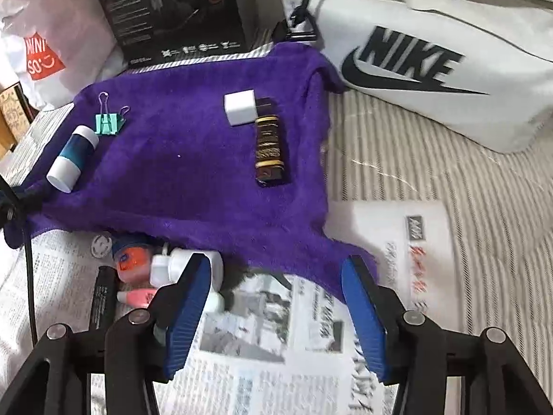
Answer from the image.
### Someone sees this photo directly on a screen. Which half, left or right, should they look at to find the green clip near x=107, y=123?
Left

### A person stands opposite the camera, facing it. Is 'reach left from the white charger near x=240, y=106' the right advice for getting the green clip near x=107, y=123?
No

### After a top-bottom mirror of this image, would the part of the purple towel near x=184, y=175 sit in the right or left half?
Left

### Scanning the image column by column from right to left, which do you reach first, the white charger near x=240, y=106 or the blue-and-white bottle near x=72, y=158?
The white charger

